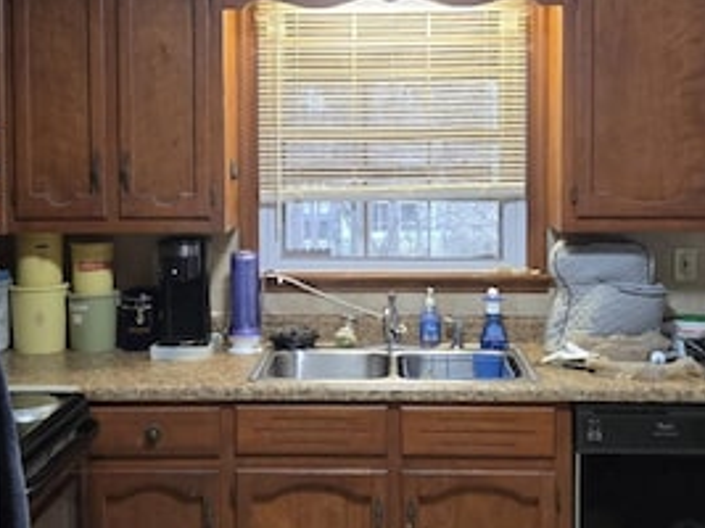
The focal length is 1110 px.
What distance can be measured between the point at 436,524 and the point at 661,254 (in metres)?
1.23

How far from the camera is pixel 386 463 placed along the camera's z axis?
3.14m

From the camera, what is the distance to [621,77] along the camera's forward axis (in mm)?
3337

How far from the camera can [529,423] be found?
3.10 m

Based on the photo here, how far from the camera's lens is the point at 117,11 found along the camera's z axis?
3.40 metres

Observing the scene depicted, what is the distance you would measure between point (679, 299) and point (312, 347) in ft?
4.05

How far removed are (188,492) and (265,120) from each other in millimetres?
1316

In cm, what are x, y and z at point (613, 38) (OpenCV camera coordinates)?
(79, -69, 333)

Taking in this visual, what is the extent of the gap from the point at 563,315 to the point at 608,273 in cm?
20

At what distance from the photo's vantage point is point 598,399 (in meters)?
3.06

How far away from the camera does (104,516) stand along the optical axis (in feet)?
10.4

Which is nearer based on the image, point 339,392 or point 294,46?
point 339,392

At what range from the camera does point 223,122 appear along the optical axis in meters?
3.44

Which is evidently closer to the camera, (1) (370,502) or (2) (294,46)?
(1) (370,502)

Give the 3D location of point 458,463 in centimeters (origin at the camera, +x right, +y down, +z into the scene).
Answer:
(29, 55, 313)

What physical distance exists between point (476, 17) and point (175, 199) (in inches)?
47.2

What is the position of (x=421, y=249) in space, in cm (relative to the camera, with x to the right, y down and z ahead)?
(24, -5, 387)

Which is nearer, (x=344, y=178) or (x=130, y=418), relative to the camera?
(x=130, y=418)

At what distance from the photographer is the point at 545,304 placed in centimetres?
376

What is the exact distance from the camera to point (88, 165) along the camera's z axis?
345 centimetres

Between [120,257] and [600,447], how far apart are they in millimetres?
1723
